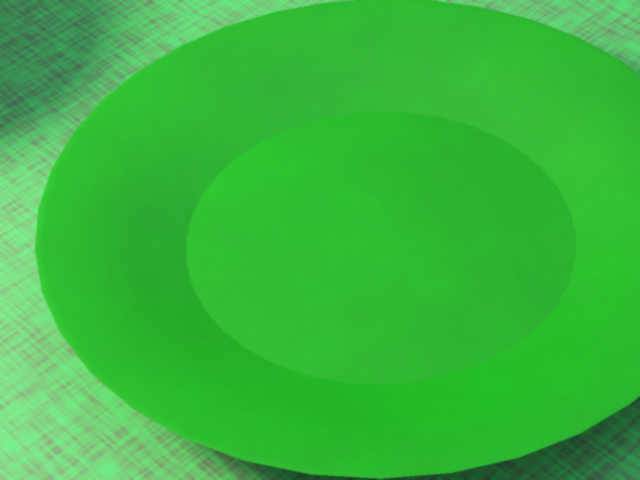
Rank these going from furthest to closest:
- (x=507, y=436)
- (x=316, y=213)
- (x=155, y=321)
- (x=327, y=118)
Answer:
1. (x=327, y=118)
2. (x=316, y=213)
3. (x=155, y=321)
4. (x=507, y=436)

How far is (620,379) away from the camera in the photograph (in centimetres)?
56.3

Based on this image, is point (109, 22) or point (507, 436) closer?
point (507, 436)

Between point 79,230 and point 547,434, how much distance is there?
20.2cm

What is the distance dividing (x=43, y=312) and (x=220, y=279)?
69 millimetres

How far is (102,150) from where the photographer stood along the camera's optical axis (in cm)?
66.3

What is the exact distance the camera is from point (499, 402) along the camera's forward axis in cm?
56.8

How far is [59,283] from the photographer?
23.87 inches

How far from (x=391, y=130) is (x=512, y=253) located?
0.288ft

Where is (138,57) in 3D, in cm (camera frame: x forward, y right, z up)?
(73.7, -8.2, 8.2)

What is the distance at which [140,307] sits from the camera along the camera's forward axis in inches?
23.98

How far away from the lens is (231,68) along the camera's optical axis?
70.2 centimetres

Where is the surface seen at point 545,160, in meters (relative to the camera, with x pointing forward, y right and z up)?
(0.667, 0.092, 0.033)

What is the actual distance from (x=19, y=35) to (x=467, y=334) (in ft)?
0.909

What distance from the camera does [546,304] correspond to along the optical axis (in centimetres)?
61.1

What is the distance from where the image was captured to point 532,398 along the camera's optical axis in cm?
56.6

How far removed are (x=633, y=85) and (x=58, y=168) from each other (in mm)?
238

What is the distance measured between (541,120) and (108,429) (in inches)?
8.92

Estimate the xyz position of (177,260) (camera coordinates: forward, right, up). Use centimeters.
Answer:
(63.5, -5.5, -0.8)

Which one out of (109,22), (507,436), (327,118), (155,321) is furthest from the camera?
(109,22)

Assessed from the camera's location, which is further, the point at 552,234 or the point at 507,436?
the point at 552,234

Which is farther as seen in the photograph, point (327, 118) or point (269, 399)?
point (327, 118)

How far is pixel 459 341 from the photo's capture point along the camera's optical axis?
1.967ft
